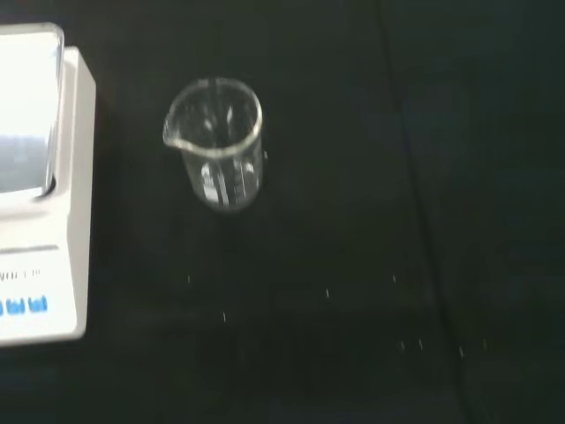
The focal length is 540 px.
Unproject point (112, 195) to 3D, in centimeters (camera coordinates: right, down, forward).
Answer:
(-15.1, -1.5, 47.6)

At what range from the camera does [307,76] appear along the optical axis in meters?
0.531

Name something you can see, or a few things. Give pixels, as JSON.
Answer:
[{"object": "beaker", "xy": [216, 141]}]

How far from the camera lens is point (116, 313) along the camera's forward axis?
1.421 feet

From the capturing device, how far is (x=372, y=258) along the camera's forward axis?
1.494ft

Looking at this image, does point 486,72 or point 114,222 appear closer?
point 114,222

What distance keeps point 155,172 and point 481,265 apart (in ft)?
0.963

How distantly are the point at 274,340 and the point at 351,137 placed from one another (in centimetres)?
20.1

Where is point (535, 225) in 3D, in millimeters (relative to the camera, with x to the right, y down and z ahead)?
(216, 11, 470)

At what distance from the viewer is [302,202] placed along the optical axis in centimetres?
47.6

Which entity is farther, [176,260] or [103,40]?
[103,40]

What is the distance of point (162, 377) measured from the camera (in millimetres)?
414

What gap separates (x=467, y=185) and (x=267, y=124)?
191 mm

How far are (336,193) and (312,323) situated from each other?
4.70 inches

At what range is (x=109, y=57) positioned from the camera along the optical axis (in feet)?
1.759

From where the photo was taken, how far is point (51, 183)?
40.0cm

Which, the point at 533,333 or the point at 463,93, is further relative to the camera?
the point at 463,93

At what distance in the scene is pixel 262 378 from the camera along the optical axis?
414mm
